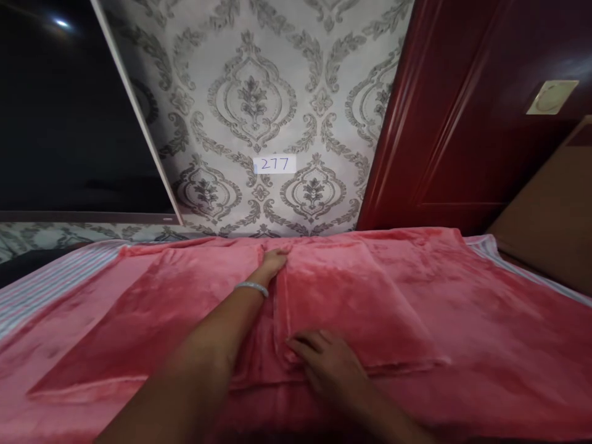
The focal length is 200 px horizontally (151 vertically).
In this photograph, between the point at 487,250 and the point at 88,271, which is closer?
the point at 88,271

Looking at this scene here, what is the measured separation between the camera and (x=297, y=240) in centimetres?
70.5

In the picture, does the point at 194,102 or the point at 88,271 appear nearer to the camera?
the point at 194,102

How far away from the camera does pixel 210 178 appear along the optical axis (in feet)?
2.011

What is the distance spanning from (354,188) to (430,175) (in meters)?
0.228

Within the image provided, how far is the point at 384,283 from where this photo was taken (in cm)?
45.3

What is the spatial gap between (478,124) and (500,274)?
53.3cm

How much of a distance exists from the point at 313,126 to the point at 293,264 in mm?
491

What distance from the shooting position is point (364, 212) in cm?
72.7

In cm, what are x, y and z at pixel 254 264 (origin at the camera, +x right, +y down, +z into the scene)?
(-11.3, 15.0, 53.4)

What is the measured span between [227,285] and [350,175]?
54.8cm

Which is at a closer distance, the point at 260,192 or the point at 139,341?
the point at 139,341

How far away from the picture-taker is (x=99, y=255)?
2.045 ft

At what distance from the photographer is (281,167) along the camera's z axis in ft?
1.992

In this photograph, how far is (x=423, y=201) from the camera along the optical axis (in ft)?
2.281

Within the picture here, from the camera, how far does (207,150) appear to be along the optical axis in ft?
1.829

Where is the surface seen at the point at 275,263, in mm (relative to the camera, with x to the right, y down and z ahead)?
(-48, 129, 466)

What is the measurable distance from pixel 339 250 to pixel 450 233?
19.32 inches

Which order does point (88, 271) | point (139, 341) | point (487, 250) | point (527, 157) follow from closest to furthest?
point (139, 341)
point (88, 271)
point (527, 157)
point (487, 250)

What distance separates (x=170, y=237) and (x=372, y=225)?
772 mm

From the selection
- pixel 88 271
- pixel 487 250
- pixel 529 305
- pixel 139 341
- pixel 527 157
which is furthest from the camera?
pixel 487 250

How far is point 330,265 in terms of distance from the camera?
51.1cm

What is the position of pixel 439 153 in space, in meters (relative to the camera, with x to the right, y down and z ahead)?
(0.419, -0.260, 0.596)
